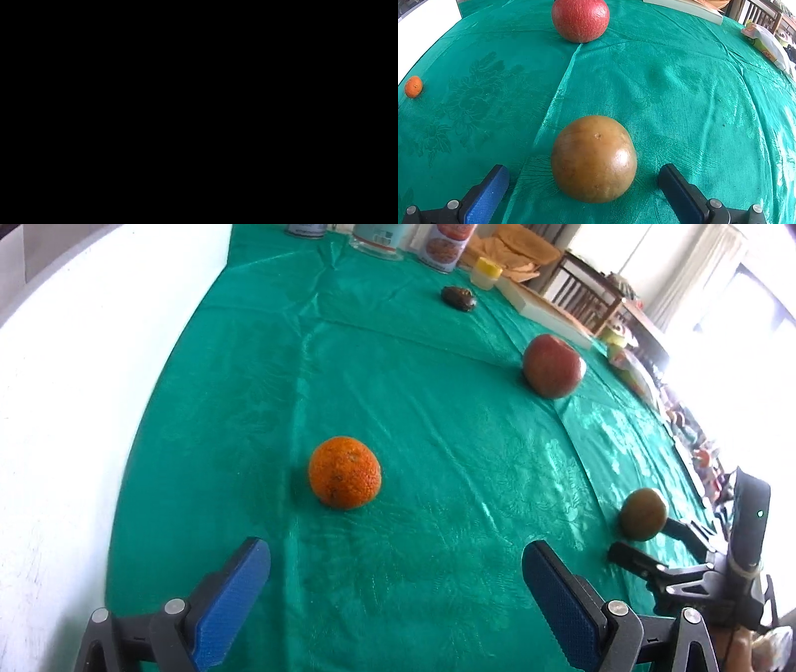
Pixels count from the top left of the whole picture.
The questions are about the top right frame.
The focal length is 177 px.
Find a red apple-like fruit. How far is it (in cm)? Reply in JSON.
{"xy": [580, 18], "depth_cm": 16.7}
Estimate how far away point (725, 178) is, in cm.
10.1
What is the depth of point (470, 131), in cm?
13.2
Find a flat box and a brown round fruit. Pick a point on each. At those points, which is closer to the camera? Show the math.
Flat box: at (680, 1), depth: about 28.8 cm
Brown round fruit: at (594, 159), depth: about 7.7 cm
Comparison: 7.7 < 28.8
Answer: brown round fruit
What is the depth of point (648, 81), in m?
0.163
